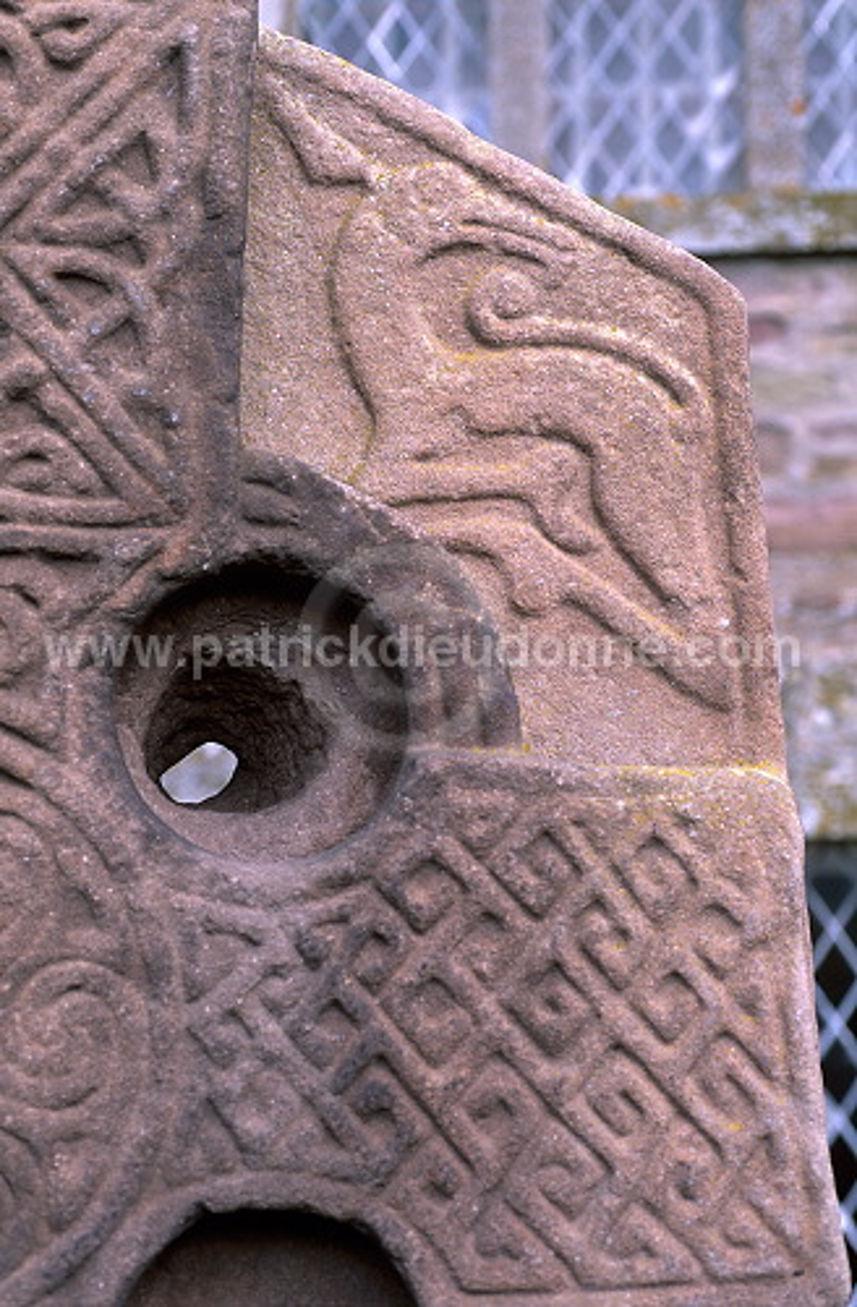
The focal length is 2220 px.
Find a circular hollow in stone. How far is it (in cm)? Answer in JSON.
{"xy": [262, 712], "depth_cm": 137.3}
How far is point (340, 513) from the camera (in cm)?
131.0
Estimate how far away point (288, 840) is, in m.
1.31
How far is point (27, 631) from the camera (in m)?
1.24
